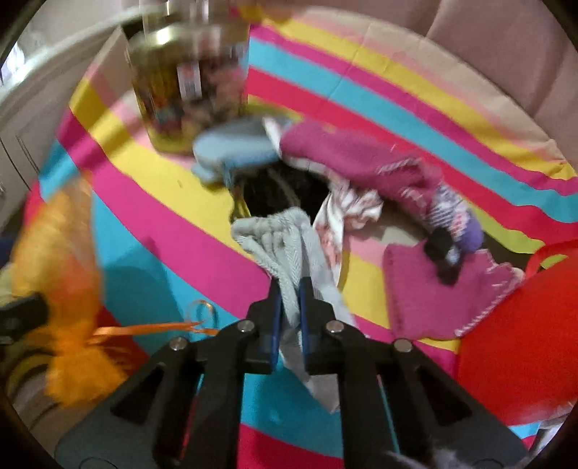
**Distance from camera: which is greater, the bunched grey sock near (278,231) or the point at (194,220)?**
point at (194,220)

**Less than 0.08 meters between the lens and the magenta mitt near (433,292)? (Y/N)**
N

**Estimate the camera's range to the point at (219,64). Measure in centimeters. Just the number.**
16.6

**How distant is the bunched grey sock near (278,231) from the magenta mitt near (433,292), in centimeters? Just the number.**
13.4

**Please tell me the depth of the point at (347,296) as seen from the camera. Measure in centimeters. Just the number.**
15.6

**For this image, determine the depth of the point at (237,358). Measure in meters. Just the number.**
0.061

